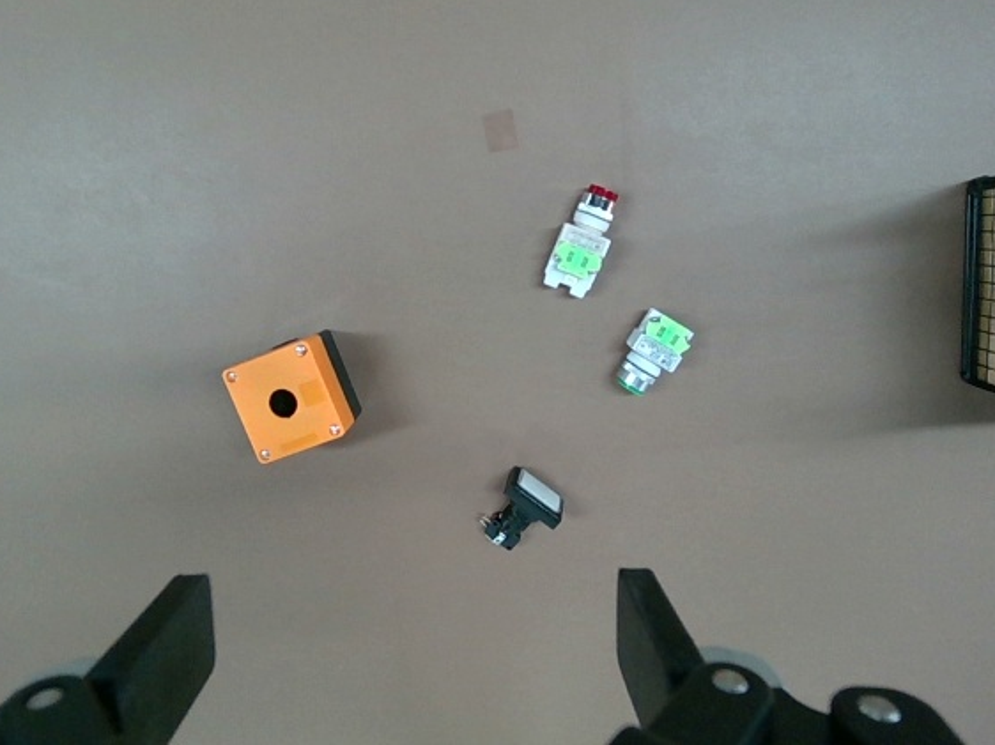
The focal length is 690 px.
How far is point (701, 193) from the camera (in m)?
0.53
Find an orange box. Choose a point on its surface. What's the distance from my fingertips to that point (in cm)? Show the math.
Where the fingertips would meet: pixel (419, 587), depth ~ 16.4 cm
Orange box: pixel (293, 395), depth ~ 51.9 cm
Forward = object depth - fingertip depth = 51.9 - 16.4 = 35.5 cm
Right of the fingertips ~ -11.8 cm
Down from the fingertips ~ -1.1 cm
Straight-line distance = sqrt(forward**2 + right**2 + down**2) = sqrt(35.5**2 + (-11.8)**2 + (-1.1)**2) = 37.4 cm
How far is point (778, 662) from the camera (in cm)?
57.9
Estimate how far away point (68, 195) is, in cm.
56.0
